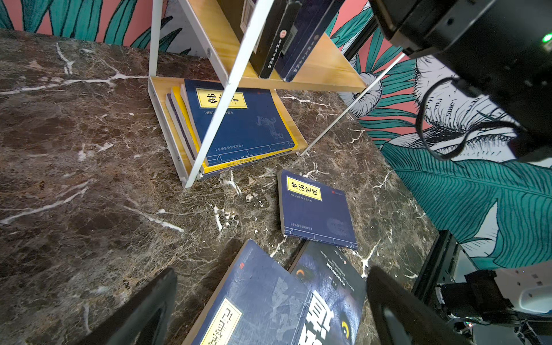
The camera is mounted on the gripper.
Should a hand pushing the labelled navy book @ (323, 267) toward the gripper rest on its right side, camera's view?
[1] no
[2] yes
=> 2
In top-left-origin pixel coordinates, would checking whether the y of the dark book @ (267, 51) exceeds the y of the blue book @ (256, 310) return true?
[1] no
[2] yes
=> 1
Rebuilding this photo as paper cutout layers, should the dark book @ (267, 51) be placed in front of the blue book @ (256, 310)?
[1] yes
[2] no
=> 1
